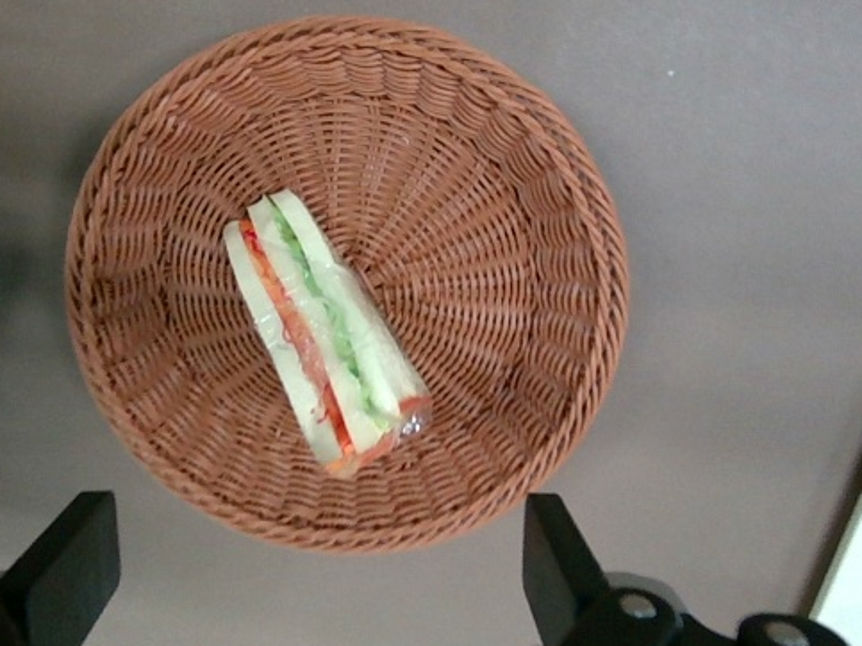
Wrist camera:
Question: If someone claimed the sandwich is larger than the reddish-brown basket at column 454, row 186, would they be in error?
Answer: Yes.

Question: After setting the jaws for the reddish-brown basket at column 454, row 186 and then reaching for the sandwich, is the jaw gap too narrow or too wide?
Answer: Too wide.

